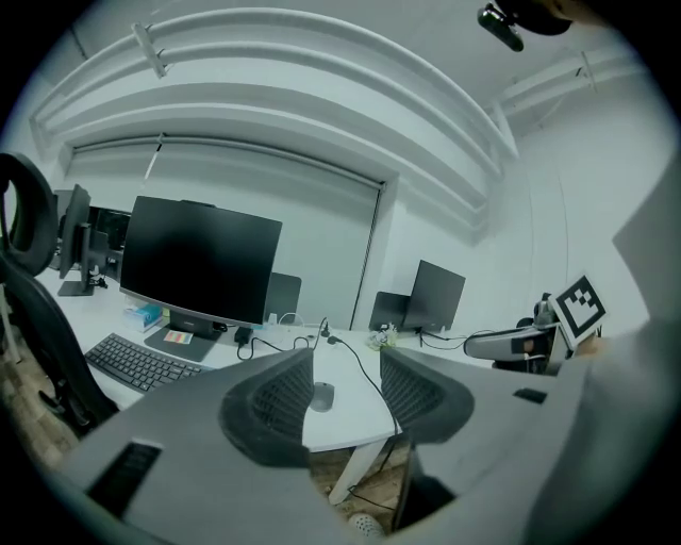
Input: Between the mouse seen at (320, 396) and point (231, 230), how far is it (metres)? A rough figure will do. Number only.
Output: 0.50
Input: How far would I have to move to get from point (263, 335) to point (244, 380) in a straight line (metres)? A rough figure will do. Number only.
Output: 0.65
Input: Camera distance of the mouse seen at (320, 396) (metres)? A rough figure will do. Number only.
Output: 0.34
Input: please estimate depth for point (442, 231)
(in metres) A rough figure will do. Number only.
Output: 1.12
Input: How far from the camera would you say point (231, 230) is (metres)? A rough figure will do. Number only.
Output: 0.39
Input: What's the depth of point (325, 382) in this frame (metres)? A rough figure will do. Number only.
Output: 0.41
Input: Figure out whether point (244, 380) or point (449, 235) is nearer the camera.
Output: point (244, 380)
